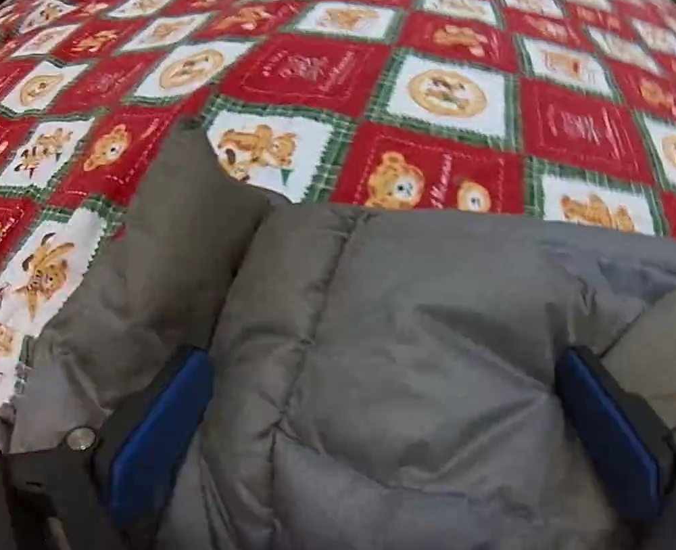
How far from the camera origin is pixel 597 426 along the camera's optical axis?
0.263 ft

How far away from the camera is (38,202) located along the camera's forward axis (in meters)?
0.209

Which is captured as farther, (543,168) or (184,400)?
(543,168)

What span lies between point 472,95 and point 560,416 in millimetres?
219

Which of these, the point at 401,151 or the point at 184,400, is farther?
the point at 401,151

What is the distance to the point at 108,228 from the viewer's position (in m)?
0.188

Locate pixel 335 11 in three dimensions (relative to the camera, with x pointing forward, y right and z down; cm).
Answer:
(31.6, -0.7, -23.3)

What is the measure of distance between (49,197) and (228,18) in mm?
237

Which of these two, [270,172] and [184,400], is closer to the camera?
[184,400]

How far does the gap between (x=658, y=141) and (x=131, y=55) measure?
45.3 centimetres

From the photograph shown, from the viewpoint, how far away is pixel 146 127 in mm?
234

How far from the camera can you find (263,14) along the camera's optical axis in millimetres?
322

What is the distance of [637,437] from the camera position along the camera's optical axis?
0.213 feet

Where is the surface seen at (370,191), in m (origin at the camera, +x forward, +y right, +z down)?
(0.200, 0.016, -0.041)

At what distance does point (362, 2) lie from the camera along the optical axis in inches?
13.21

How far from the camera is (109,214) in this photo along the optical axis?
19.2cm

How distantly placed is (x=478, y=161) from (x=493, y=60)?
12.5 cm

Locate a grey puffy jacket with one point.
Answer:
(405,324)
